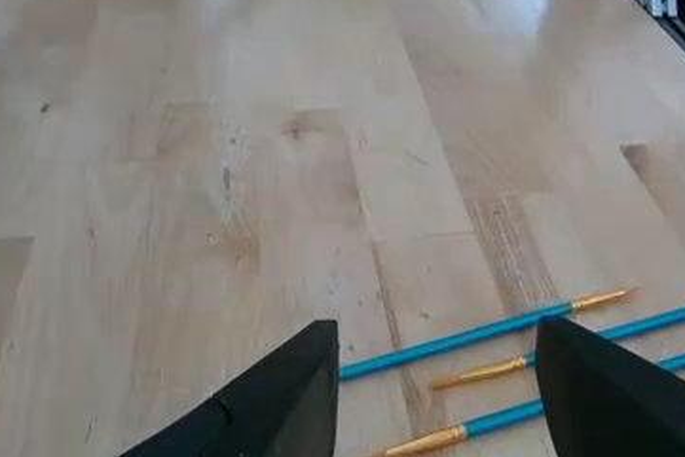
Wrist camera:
Lining my fingers up with the blue shaft at column 526, row 412 takes a sideways move of 1.6 inches to the right.
From the wrist cam's viewpoint, getting the tool on the blue shaft at column 526, row 412 means going down.
In this image, the depth of the blue shaft at column 526, row 412 is roughly 8.4 inches.
